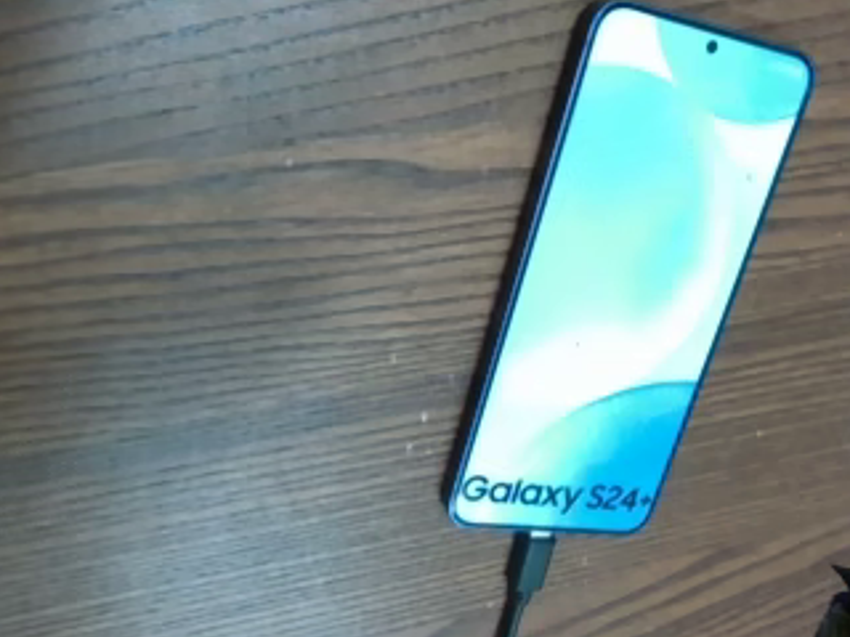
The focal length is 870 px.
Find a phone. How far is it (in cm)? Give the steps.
Pixel: (683, 99)
Edge pixels: (553, 529), (705, 23)
Apparent size = sqrt((705 - 553)**2 + (529 - 23)**2) = 528 px
Real size ~ 15.6 cm
Depth = focal length * real size / apparent size = 870 * 15.6 / 528 = 25.7 cm
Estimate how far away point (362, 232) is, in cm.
23.4
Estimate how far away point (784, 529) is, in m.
0.324
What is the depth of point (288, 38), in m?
0.210
